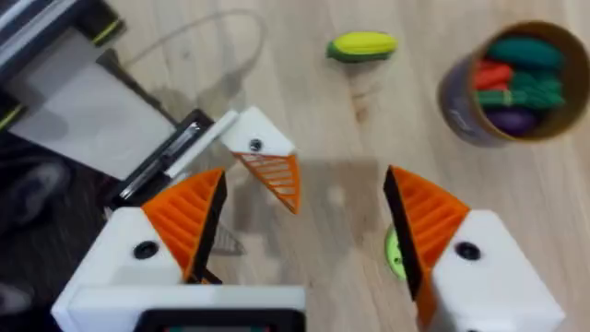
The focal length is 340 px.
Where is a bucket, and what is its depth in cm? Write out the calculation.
Pixel: (464, 114)
Edge pixels: (508, 26), (520, 141)
Size in the image = √((520 - 508)² + (141 - 26)²) = 116 px
Actual size ≈ 13.6 cm
Distance = focal length · actual size / size in the image = 340 · 13.6 / 116 = 39.9 cm
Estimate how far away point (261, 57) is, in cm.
45.6
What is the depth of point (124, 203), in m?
0.27
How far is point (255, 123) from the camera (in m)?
0.28
